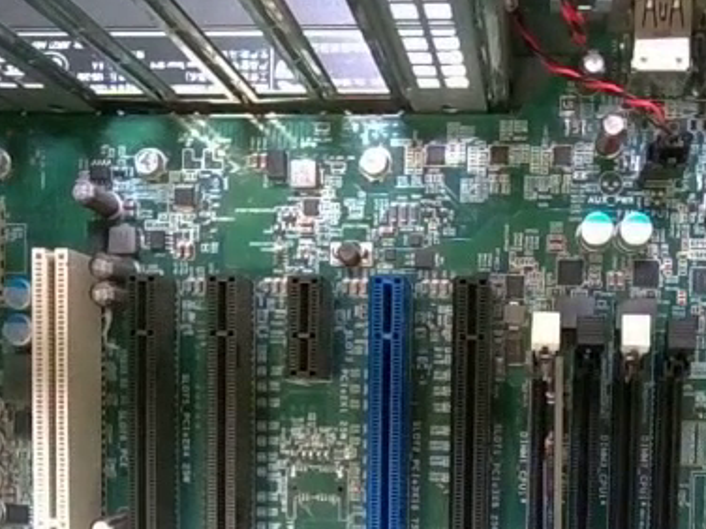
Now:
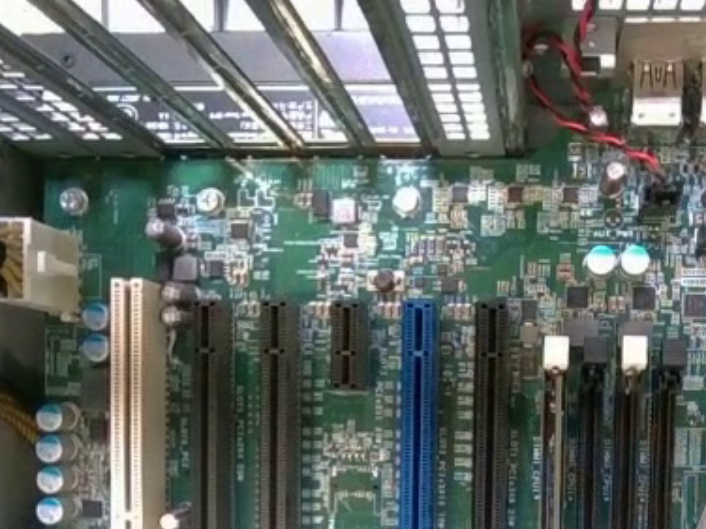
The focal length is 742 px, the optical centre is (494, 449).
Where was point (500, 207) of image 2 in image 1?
[482, 169]
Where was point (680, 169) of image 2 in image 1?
[687, 126]
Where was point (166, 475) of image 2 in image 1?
[101, 476]
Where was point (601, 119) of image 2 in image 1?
[598, 65]
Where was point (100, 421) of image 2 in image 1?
[25, 414]
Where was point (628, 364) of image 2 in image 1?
[628, 348]
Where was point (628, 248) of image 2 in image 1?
[628, 215]
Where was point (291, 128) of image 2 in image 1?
[243, 79]
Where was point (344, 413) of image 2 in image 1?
[304, 405]
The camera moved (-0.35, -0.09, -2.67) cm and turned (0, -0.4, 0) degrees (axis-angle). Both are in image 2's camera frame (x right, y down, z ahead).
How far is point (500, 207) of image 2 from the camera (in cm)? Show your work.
In image 1: (482, 169)
Lens distortion: small
With the camera's turn undone = (482, 169) rotated by (0, 0.4, 0) degrees = (487, 169)
Shift in y = 169 - 207 = -38 px
Pixels from centre = 169 - 449 = -280 px
Depth = (focal length * move down - pixels from centre * move ahead) / shift = (742 * (-0.09) - (-280) * (-2.67)) / (-38) = (-66.78 - 747.6) / (-38) = -814.38 / (-38) = 21.4 cm
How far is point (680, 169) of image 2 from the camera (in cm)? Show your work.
In image 1: (687, 126)
Lens distortion: small
With the camera's turn undone = (687, 126) rotated by (0, 0.4, 0) degrees = (693, 125)
Shift in y = 125 - 169 = -44 px
Pixels from centre = 125 - 449 = -324 px
Depth = (focal length * move down - pixels from centre * move ahead) / shift = (742 * (-0.09) - (-324) * (-2.67)) / (-44) = (-66.78 - 865.08) / (-44) = -931.86 / (-44) = 21.2 cm
